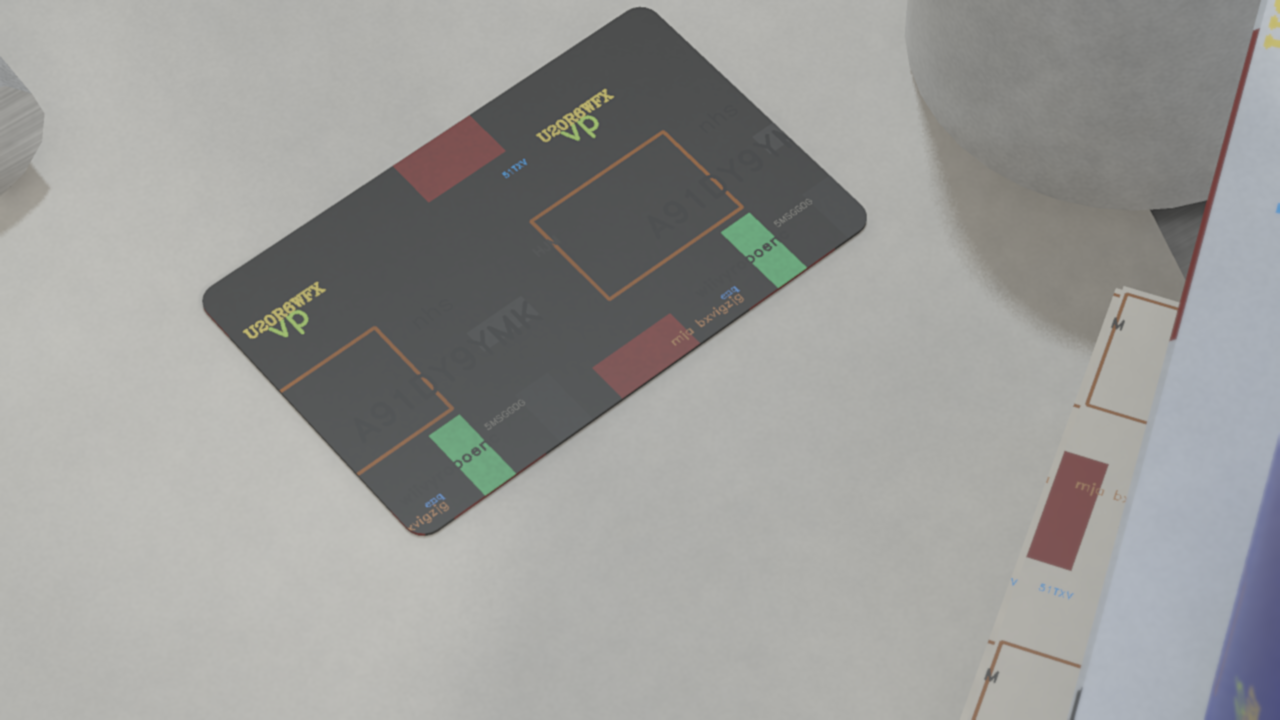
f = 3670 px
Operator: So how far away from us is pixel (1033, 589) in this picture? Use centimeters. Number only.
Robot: 47.5
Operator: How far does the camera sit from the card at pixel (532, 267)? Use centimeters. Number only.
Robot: 54.1
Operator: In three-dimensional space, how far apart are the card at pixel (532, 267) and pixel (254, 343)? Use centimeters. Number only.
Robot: 4.2
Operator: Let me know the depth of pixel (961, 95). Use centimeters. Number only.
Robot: 54.4
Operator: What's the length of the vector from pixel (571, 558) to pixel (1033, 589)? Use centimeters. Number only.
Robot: 7.2
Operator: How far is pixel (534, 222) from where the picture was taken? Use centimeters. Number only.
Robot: 54.5
